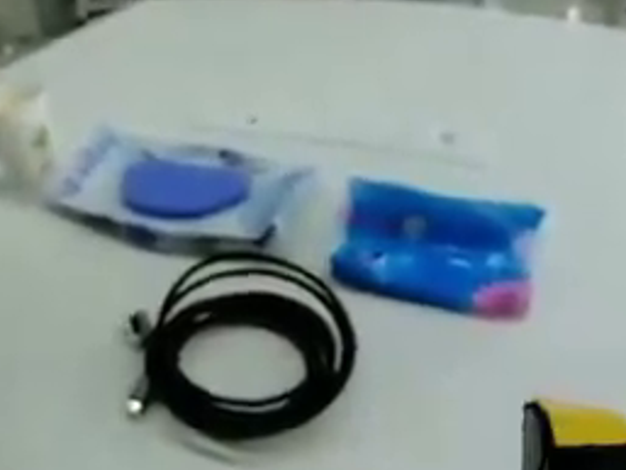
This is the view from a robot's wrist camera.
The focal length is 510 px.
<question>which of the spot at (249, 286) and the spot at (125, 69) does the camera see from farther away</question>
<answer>The spot at (125, 69).</answer>
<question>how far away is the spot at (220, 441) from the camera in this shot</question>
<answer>234 millimeters.</answer>
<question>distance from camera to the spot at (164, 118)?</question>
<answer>522 millimeters.</answer>
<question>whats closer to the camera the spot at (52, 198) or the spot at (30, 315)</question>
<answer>The spot at (30, 315).</answer>
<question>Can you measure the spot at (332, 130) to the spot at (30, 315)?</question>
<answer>318 millimeters.</answer>
